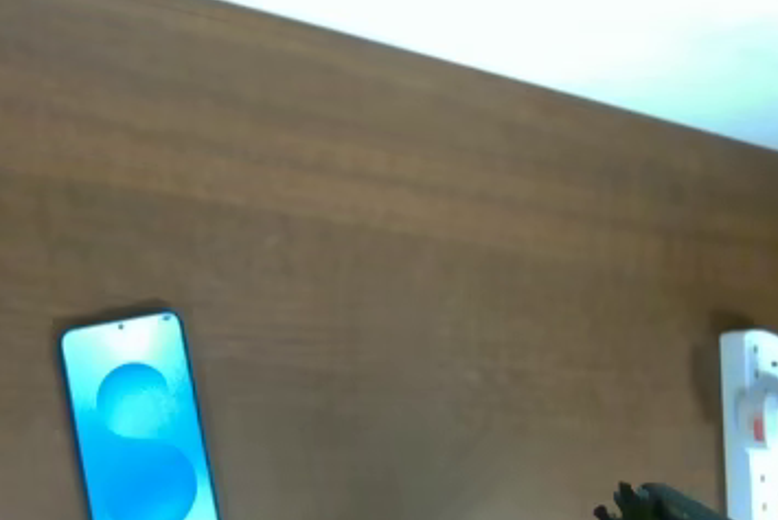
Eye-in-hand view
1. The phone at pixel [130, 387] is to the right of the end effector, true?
No
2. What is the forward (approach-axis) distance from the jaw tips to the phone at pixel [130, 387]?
11.2 inches
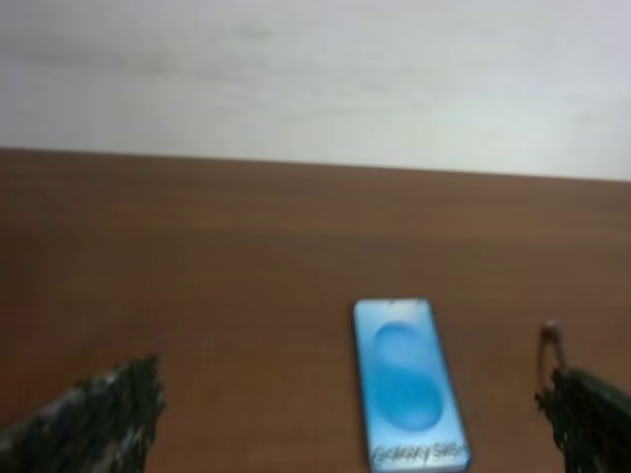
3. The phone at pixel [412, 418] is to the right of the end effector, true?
Yes
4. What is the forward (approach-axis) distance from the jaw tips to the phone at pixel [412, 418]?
6.6 inches
